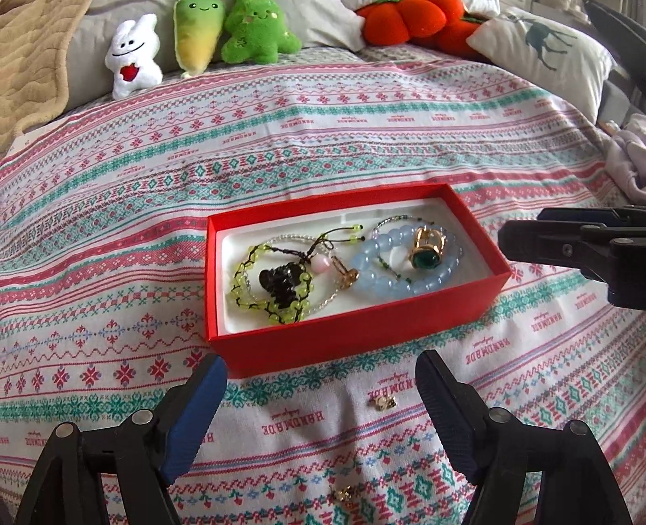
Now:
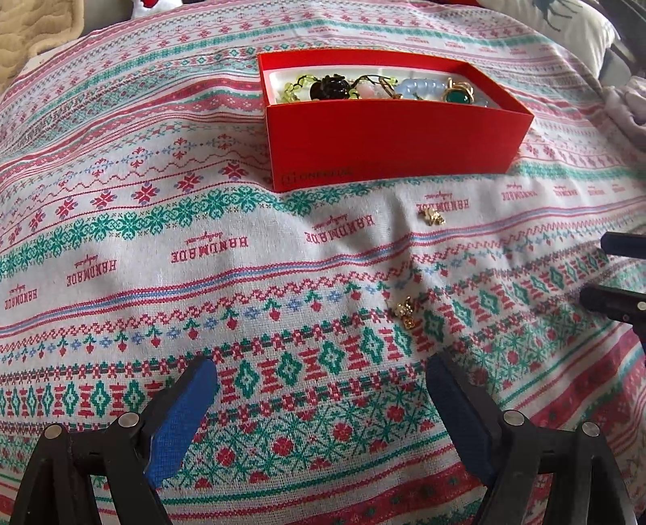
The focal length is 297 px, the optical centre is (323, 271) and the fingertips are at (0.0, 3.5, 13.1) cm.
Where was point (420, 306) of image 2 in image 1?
[358, 493]
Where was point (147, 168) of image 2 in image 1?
[122, 345]
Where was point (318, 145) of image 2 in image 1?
[267, 353]
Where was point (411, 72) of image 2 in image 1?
[378, 210]
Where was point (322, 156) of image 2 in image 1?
[273, 358]
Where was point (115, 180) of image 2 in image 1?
[96, 354]
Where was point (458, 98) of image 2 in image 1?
[425, 260]
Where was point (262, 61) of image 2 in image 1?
[214, 222]
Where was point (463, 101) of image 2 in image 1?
[431, 262]
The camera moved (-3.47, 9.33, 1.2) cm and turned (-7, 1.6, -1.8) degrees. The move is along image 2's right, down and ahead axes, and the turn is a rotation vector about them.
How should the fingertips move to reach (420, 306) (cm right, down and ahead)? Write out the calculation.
Same point in image 1: (358, 493)
Lens distortion: too large to triangulate
Depth ≈ 13.7 cm
Right of the camera ≈ 4.7 cm
Down from the camera ≈ 1.7 cm
Offset = (right, down, depth) - fingertips = (4.7, 1.7, 13.7) - (0.0, 3.5, 13.1) = (4.7, -1.8, 0.6) cm
Would closing now pinch that exact spot? maybe
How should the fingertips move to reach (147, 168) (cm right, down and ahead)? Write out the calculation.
Same point in image 1: (122, 345)
Lens distortion: too large to triangulate
Depth ≈ 15.8 cm
Right of the camera ≈ -11.3 cm
Down from the camera ≈ -6.6 cm
Offset = (right, down, depth) - fingertips = (-11.3, -6.6, 15.8) - (0.0, 3.5, 13.1) = (-11.3, -10.1, 2.7) cm
Would closing now pinch that exact spot? no
